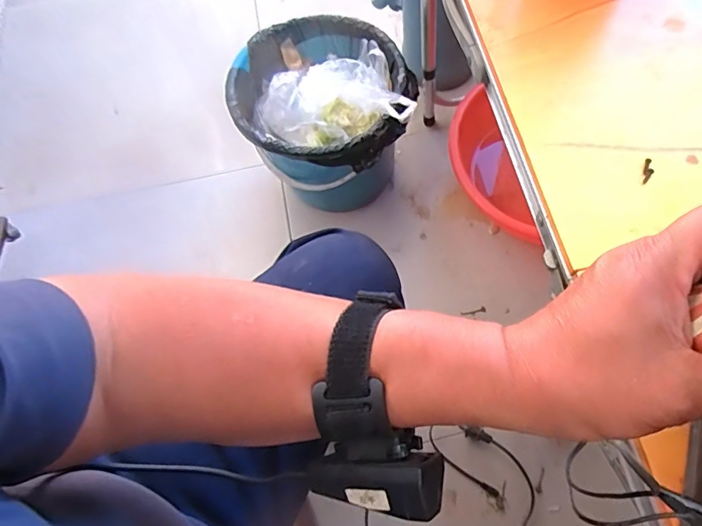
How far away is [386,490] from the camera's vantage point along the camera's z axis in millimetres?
254

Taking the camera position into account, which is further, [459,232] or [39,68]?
[39,68]

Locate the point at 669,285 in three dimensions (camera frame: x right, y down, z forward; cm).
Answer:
(13.1, 0.9, 18.6)

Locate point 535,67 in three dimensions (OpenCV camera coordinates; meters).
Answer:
(0.155, -0.164, 0.395)

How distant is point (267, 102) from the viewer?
831 mm

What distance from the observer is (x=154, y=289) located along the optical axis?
0.271 meters

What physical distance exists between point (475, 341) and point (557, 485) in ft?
2.147

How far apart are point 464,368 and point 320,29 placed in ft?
2.535

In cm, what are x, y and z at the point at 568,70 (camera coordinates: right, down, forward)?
(18.2, -16.1, 39.0)

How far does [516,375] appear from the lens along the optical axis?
21.1 cm

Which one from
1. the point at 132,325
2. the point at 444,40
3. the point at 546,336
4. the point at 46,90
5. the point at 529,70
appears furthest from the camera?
the point at 46,90

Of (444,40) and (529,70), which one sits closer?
(529,70)

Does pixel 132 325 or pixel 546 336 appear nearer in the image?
pixel 546 336

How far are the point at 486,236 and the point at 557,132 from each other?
56.9 centimetres

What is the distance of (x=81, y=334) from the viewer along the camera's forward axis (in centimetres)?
24.8

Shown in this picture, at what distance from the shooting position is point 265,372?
24.6 cm

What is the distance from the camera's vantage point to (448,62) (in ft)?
3.245

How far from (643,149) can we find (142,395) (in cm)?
36.9

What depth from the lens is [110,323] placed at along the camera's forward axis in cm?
25.5

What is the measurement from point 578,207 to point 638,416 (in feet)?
0.656

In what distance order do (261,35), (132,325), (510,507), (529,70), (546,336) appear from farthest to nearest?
(261,35) → (510,507) → (529,70) → (132,325) → (546,336)

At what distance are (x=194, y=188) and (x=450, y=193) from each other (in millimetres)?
529

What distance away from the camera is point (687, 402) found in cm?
18.1
